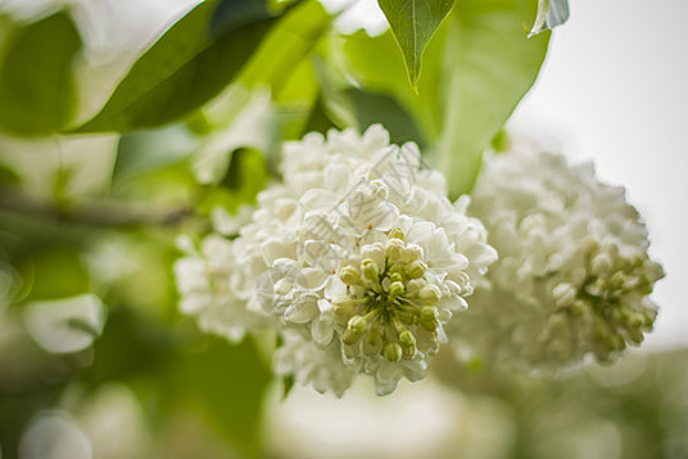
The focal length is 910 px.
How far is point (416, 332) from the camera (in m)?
0.25
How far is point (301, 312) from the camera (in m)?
0.26
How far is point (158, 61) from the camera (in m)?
0.30
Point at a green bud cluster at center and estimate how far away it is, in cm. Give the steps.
Location: (387, 300)
Opposite edges: (381, 355), (396, 228)
Span in pixels = sqrt((396 - 381)**2 + (355 - 228)**2) = 128 px
Physical span ~ 3.5 cm
Distance from the camera = focal length * physical span / span in pixels = 910 * 3.5 / 128 = 24.9 cm
